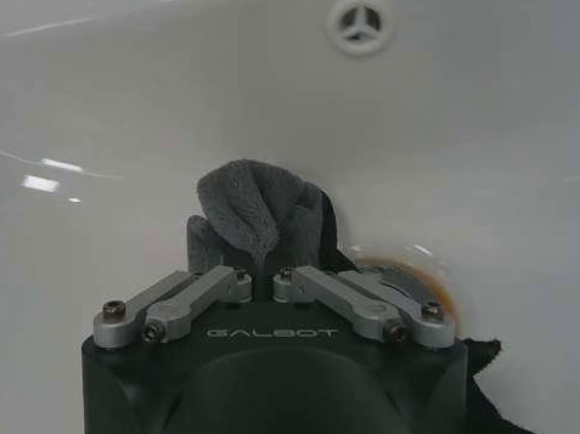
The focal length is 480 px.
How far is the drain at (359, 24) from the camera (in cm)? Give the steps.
True span ~ 2.8 cm
Endpoints: (326, 24), (390, 24)
Span in pixels = 390 - 326 = 64 px
Depth = focal length * true span / span in pixels = 480 * 2.8 / 64 = 21.0 cm
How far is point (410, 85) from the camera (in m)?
0.220
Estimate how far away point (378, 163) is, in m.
0.243
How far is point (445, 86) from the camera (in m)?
0.217
